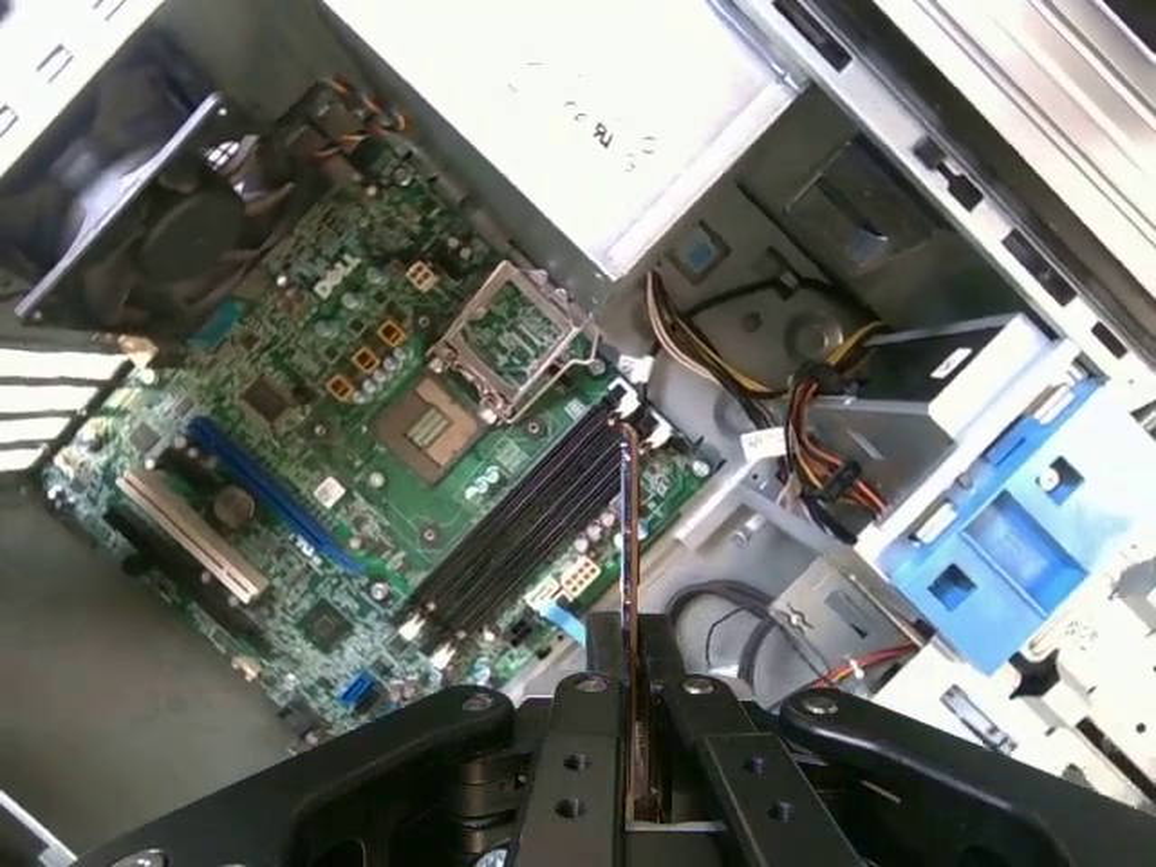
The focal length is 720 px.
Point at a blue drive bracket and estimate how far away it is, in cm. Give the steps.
Position in the image: (1057, 495)
Opposite edges: (976, 463), (1086, 575)
Apparent span = √((1086 - 976)² + (575 - 463)²) = 157 px
Physical span ≈ 4.5 cm
Distance = focal length × physical span / apparent span = 720 × 4.5 / 157 = 20.6 cm
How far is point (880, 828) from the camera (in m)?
0.099
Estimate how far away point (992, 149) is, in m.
0.194
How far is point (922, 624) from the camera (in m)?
0.229
